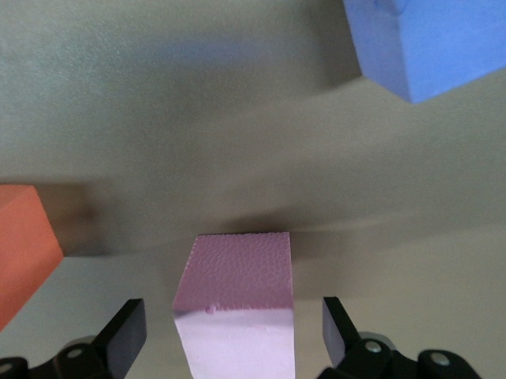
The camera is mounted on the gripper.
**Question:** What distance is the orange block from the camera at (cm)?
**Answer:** Around 18.5 centimeters.

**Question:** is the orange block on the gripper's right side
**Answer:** no

